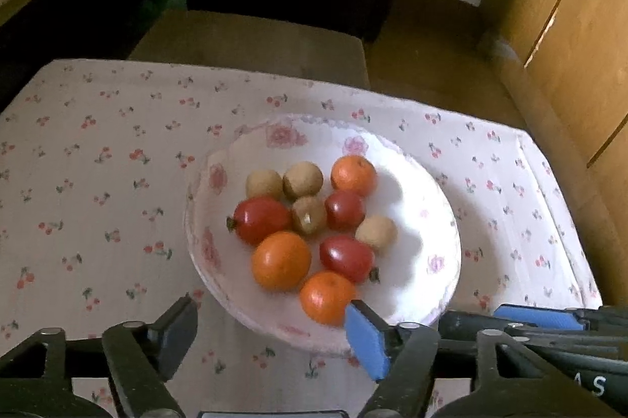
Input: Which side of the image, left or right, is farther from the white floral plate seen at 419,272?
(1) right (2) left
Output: (2) left
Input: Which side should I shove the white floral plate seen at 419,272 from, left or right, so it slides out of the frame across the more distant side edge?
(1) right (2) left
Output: (1) right
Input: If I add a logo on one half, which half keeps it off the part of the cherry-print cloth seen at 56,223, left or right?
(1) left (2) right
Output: (2) right
